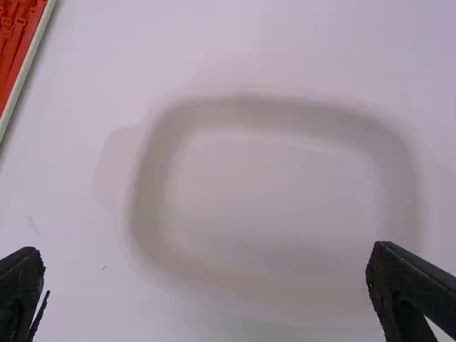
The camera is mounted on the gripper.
teleop check: sideways distance from claw to the white rectangular plastic dish @ column 266, row 192?
A: 4 centimetres right
B: 4 centimetres left
A
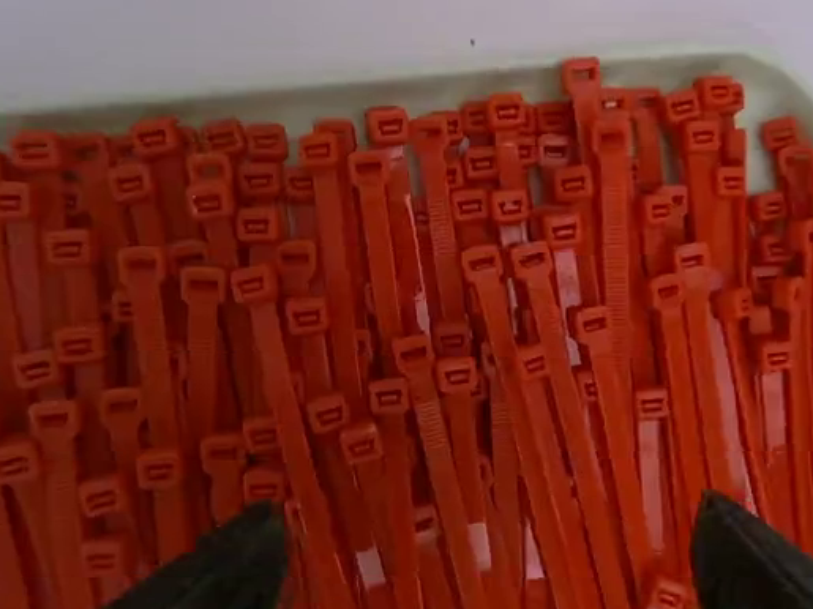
teleop check: sideways distance from claw to the white rectangular plastic dish @ column 774, row 90?
A: 8 centimetres left
B: 8 centimetres right
B
